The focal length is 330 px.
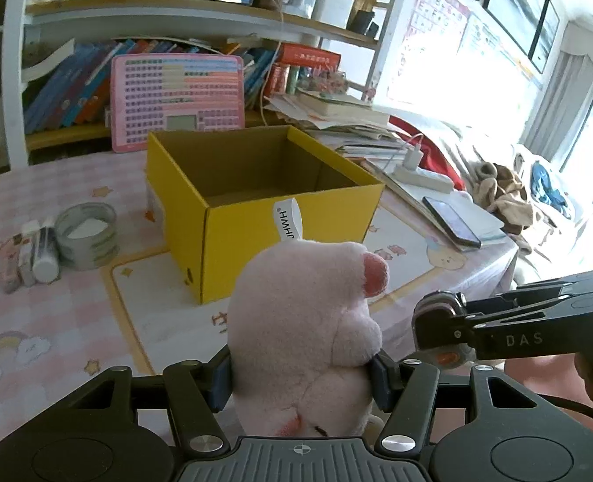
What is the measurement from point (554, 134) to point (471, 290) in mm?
3478

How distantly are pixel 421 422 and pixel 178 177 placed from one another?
0.312 metres

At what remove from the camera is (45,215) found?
0.390 metres

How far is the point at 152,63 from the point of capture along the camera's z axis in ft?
1.924

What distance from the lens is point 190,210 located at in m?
0.299

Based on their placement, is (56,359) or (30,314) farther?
(30,314)

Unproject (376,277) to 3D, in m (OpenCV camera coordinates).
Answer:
(0.032, 0.014, 0.126)

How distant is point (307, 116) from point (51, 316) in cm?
65.2

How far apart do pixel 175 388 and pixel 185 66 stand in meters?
0.738

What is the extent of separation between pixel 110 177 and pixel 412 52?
1414 mm

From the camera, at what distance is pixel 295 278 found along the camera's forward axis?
0.122 meters

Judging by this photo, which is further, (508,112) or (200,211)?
(508,112)

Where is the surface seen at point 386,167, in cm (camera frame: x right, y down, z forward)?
(22.4, -18.7, 78.6)

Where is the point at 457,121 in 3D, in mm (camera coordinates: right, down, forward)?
(999, -772, 1796)

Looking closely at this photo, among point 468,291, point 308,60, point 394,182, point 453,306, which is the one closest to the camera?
point 453,306

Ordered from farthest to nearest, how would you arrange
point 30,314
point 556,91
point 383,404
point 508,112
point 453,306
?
1. point 556,91
2. point 508,112
3. point 30,314
4. point 453,306
5. point 383,404

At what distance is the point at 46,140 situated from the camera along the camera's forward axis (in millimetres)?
516

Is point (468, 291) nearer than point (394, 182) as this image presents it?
Yes

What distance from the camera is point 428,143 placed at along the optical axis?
122.7 cm

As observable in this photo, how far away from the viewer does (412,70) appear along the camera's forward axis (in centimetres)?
136.5

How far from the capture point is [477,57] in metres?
1.565

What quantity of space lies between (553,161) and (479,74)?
1.943 metres

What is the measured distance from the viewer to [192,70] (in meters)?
0.646
